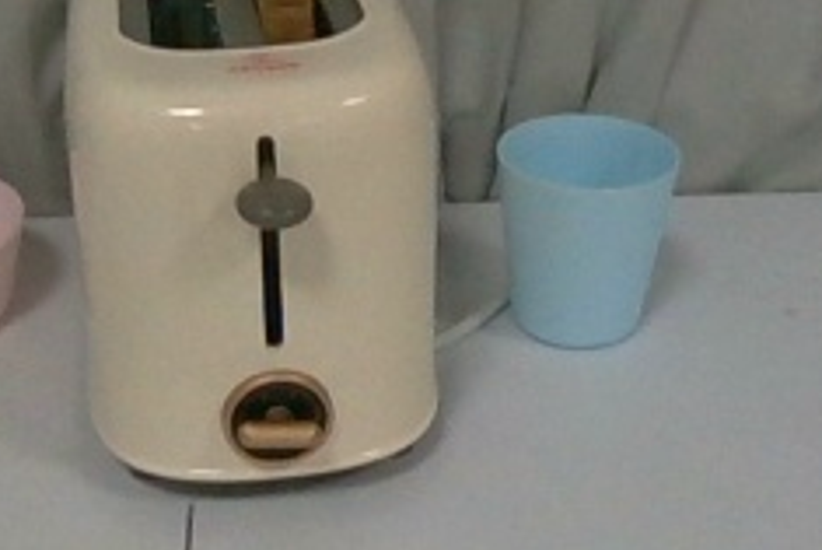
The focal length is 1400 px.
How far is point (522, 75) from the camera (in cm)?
68.2
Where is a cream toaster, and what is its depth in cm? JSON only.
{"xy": [253, 180], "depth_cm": 45.5}
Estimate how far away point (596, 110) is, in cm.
69.2
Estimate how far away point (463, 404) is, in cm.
57.8
